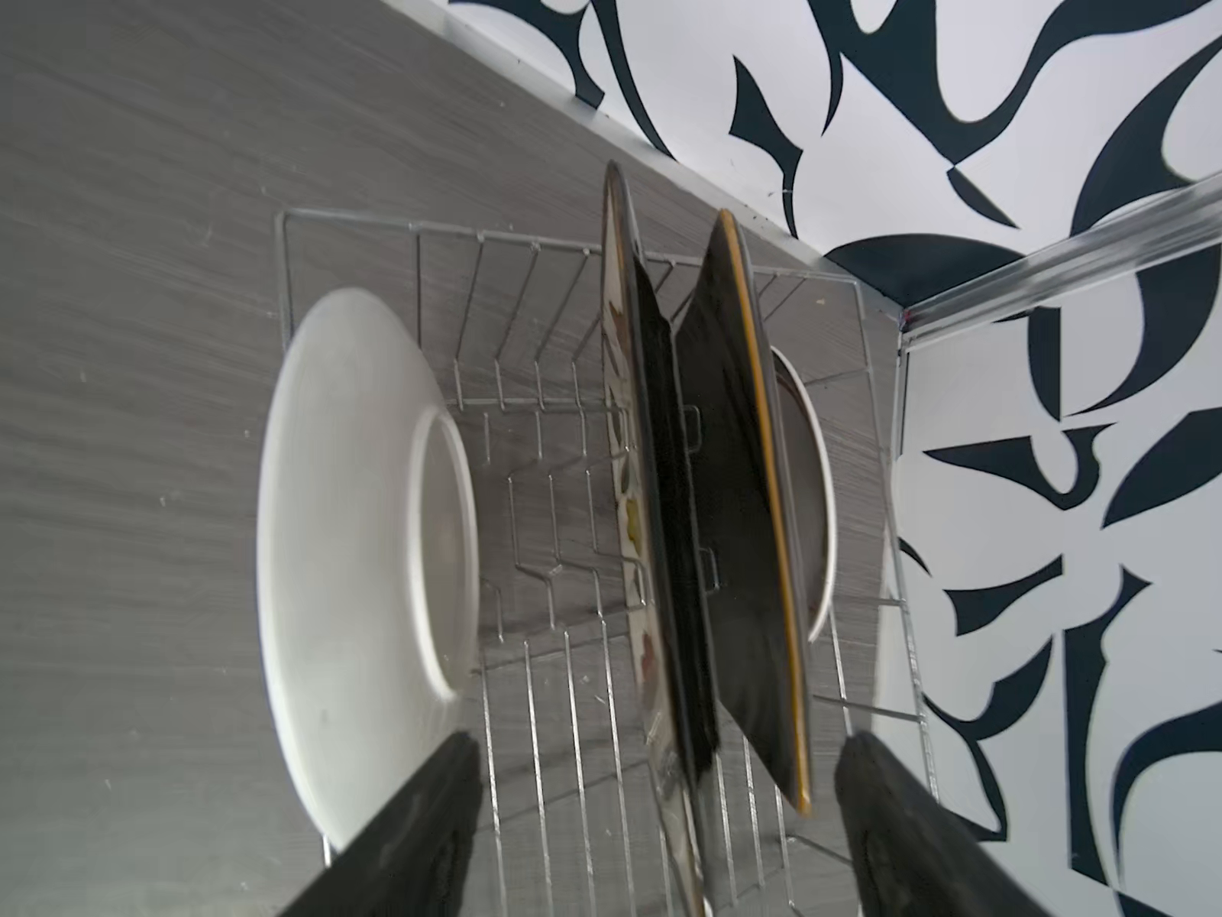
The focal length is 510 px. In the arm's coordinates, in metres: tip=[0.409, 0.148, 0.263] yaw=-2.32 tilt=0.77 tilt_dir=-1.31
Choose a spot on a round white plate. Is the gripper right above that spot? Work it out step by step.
Round white plate: at (344, 515)
Where the gripper would land: (466, 618)
Error right in the picture ≈ -0.058 m
Error up in the picture ≈ 0.045 m
Picture right, in the arm's axes = (cos(yaw), sin(yaw)) = (cos(-2.32), sin(-2.32)) = (-0.681, -0.732)
Picture up, in the arm's axes = (-sin(yaw), cos(yaw)) = (0.732, -0.681)
Move = error right × picture right + error up × picture up = -0.058 × (-0.681, -0.732) + 0.045 × (0.732, -0.681) = (0.072, 0.012) m
New position = tip + move = (0.409, 0.148) + (0.072, 0.012) = (0.481, 0.160) m
Distance to move = √(0.072² + 0.012²) = 0.073 m
Lined up (within 0.02 m)? 0.073 ≥ 0.02, so no
